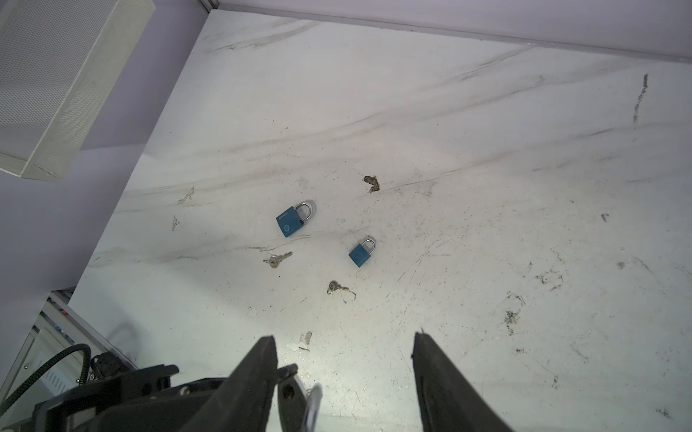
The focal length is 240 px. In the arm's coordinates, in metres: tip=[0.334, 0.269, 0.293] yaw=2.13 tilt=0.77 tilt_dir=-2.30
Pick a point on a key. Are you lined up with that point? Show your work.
Key: pixel (276, 260)
Going straight down, the gripper lands at: (390, 298)
Offset right in the picture: about -0.184 m
Offset up in the picture: about 0.055 m
Picture right, in the arm's axes = (cos(yaw), sin(yaw)) = (cos(2.13), sin(2.13)) = (-0.531, 0.848)
Picture up, in the arm's axes = (-sin(yaw), cos(yaw)) = (-0.848, -0.531)
Move = offset right * picture right + offset up * picture up = -0.184 * (-0.531, 0.848) + 0.055 * (-0.848, -0.531) = (0.051, -0.185) m
Target = tip + move = (0.334, 0.269) + (0.051, -0.185) = (0.385, 0.084) m
Length of the move = sqrt(0.051^2 + (-0.185)^2) = 0.192 m
Lined up (within 0.02 m)? 0.192 >= 0.02, so no
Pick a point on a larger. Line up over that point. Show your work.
Larger: pixel (290, 221)
Going straight down, the gripper lands at: (390, 298)
Offset right in the picture: about -0.154 m
Offset up in the picture: about 0.112 m
Picture right, in the arm's axes = (cos(yaw), sin(yaw)) = (cos(2.13), sin(2.13)) = (-0.531, 0.848)
Picture up, in the arm's axes = (-sin(yaw), cos(yaw)) = (-0.848, -0.531)
Move = offset right * picture right + offset up * picture up = -0.154 * (-0.531, 0.848) + 0.112 * (-0.848, -0.531) = (-0.013, -0.190) m
Target = tip + move = (0.334, 0.269) + (-0.013, -0.190) = (0.321, 0.079) m
Length of the move = sqrt((-0.013)^2 + (-0.190)^2) = 0.190 m
Lined up before the move (within 0.02 m)? 0.190 >= 0.02, so no
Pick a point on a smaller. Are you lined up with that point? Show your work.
Smaller: pixel (360, 254)
Going straight down, the gripper lands at: (390, 298)
Offset right in the picture: about -0.039 m
Offset up in the picture: about 0.059 m
Picture right, in the arm's axes = (cos(yaw), sin(yaw)) = (cos(2.13), sin(2.13)) = (-0.531, 0.848)
Picture up, in the arm's axes = (-sin(yaw), cos(yaw)) = (-0.848, -0.531)
Move = offset right * picture right + offset up * picture up = -0.039 * (-0.531, 0.848) + 0.059 * (-0.848, -0.531) = (-0.029, -0.064) m
Target = tip + move = (0.334, 0.269) + (-0.029, -0.064) = (0.305, 0.205) m
Length of the move = sqrt((-0.029)^2 + (-0.064)^2) = 0.070 m
Lined up (within 0.02 m)? 0.070 >= 0.02, so no
